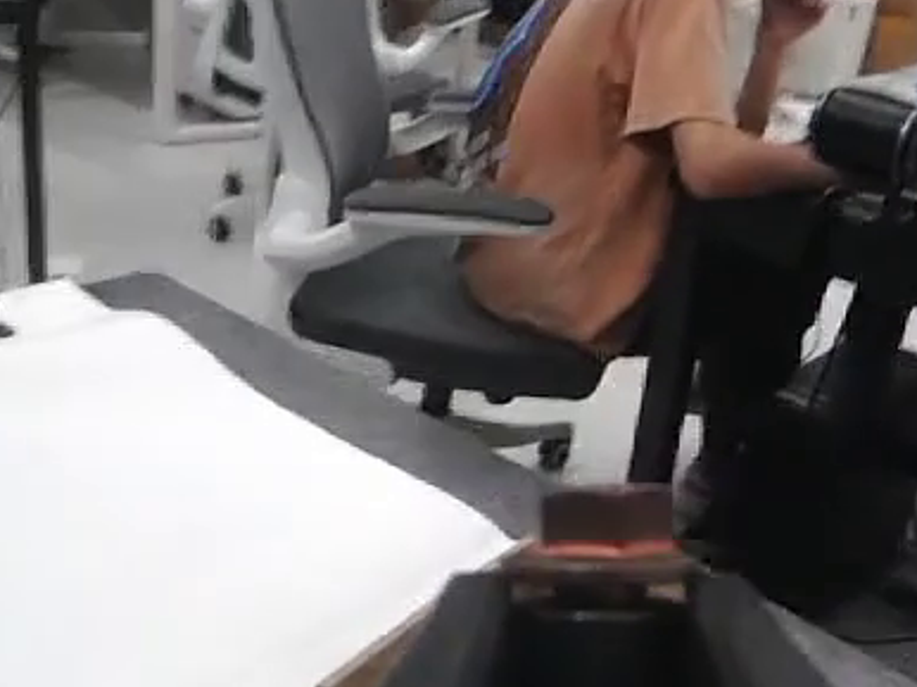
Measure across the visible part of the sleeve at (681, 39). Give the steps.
Real size ≈ 11.0 cm
Edge pixels: (636, 44), (723, 36)
Size in pixels = √((723 − 636)² + (44 − 36)²) = 87 px
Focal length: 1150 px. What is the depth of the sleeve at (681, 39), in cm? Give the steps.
Depth = focal length × real size ÷ size in pixels = 1150 × 11.0 ÷ 87 = 145.4 cm
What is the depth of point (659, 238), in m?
1.584
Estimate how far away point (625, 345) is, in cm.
166.4
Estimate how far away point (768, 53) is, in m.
1.689
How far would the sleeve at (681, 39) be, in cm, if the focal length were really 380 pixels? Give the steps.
Depth = focal length × real size ÷ size in pixels = 380 × 11.0 ÷ 87 = 48.0 cm
